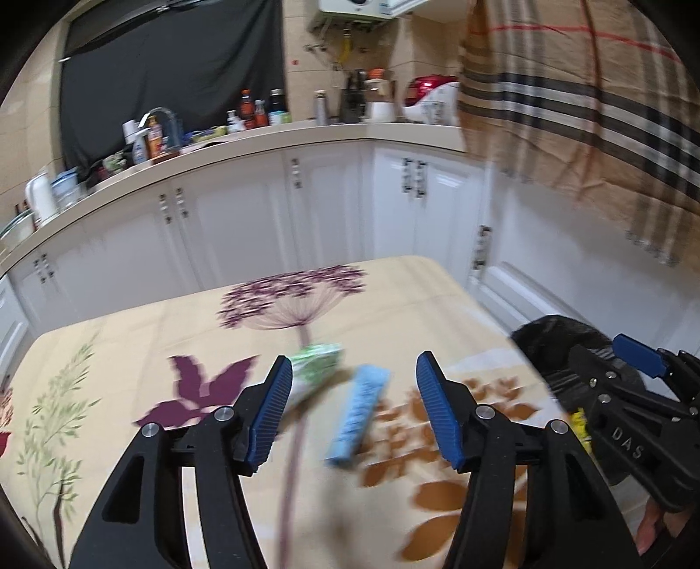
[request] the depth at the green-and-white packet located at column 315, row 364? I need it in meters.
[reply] 0.179 meters.
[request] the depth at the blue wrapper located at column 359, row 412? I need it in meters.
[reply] 0.162 meters.
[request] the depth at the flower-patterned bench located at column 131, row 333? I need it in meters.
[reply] 0.245 meters.
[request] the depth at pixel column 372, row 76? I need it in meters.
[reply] 1.077 meters.
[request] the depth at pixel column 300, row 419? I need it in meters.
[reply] 0.172 meters.
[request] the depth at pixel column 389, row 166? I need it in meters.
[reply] 0.894 meters.
